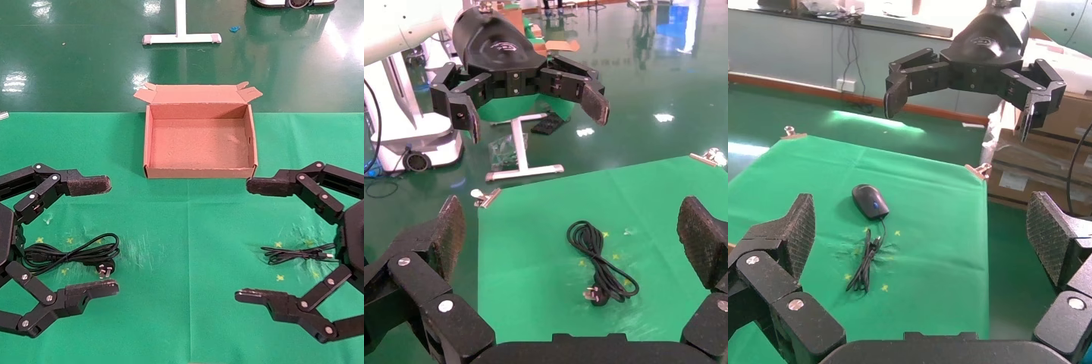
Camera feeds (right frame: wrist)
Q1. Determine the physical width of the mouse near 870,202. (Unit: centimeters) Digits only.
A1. 5.9

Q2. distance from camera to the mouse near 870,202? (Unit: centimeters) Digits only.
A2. 70.2

